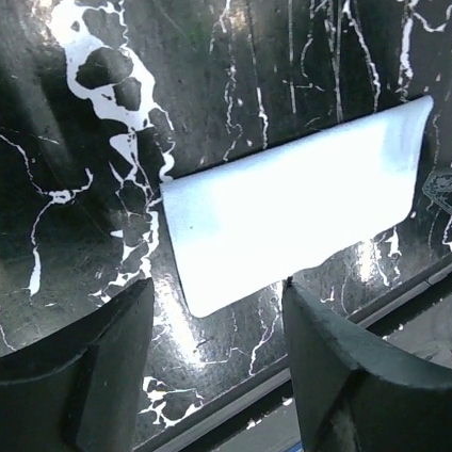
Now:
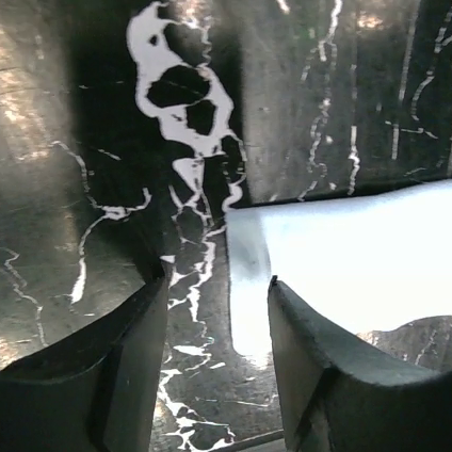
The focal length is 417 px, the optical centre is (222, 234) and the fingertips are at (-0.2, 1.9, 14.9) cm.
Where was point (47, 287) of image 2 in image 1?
[3, 284]
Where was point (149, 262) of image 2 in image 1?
[100, 241]
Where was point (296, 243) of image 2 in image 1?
[227, 202]
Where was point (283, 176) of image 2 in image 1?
[207, 140]
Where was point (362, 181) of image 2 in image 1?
[273, 136]
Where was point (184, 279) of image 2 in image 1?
[135, 251]
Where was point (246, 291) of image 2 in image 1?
[189, 256]
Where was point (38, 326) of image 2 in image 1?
out of view
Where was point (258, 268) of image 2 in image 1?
[196, 233]
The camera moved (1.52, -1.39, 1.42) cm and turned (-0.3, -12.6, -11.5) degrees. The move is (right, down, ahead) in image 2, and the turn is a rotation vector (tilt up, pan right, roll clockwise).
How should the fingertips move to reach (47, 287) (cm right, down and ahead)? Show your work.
In image 1: (3, 284)
Lens distortion: small
With the camera's turn undone = (3, 284) rotated by (0.3, 12.6, 11.5) degrees = (104, 245)
Shift in x = 104 - 47 = 57 px
Pixels from centre = 104 - 222 = -118 px
Depth = (focal length * move right - pixels from centre * move ahead) / shift = (417 * 1.52 - (-118) * 1.42) / 57 = (633.84 - (-167.56)) / 57 = 801.4 / 57 = 14.1 cm
Right of the camera = (x - centre x) * depth / focal length = (47 - 222) * 14.1 / 417 = -5.9 cm
Down from the camera = (y - centre y) * depth / focal length = (287 - 234) * 14.1 / 417 = 1.8 cm
From the fingertips = (right, down, depth) - fingertips = (-5.9, 1.8, 14.1) - (-0.2, 1.9, 14.9) = (-5.7, -0.1, -0.8) cm
Would the fingertips close on that exact spot? no
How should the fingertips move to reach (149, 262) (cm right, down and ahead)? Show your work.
In image 1: (100, 241)
Lens distortion: small
With the camera's turn undone = (100, 241) rotated by (0.3, 12.6, 11.5) degrees = (196, 224)
Shift in x = 196 - 149 = 47 px
Pixels from centre = 196 - 222 = -26 px
Depth = (focal length * move right - pixels from centre * move ahead) / shift = (417 * 1.52 - (-26) * 1.42) / 47 = (633.84 - (-36.92)) / 47 = 670.76 / 47 = 14.3 cm
Right of the camera = (x - centre x) * depth / focal length = (149 - 222) * 14.3 / 417 = -2.5 cm
Down from the camera = (y - centre y) * depth / focal length = (262 - 234) * 14.3 / 417 = 1.0 cm
From the fingertips = (right, down, depth) - fingertips = (-2.5, 1.0, 14.3) - (-0.2, 1.9, 14.9) = (-2.3, -0.9, -0.6) cm
Would the fingertips close on that exact spot? maybe
